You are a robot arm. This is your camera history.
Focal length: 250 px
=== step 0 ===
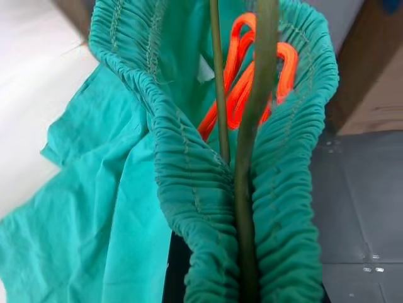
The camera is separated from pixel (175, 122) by 8 cm.
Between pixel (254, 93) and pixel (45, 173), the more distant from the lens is pixel (45, 173).
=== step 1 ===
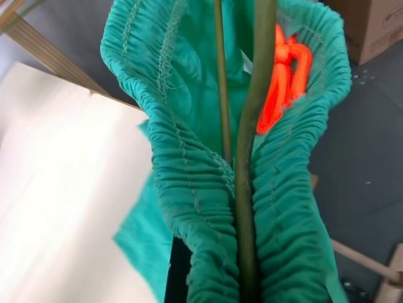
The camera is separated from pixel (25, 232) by 36 cm.
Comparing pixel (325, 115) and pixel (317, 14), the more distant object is pixel (317, 14).
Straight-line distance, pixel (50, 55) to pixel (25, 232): 37 cm.
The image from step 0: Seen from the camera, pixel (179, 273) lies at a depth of 7 cm.
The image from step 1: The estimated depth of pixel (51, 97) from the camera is 50 cm.
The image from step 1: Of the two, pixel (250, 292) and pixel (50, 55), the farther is pixel (50, 55).
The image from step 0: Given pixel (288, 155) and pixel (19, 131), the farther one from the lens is pixel (19, 131).
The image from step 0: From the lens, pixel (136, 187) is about 23 cm away.
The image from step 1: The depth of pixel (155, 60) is 13 cm.
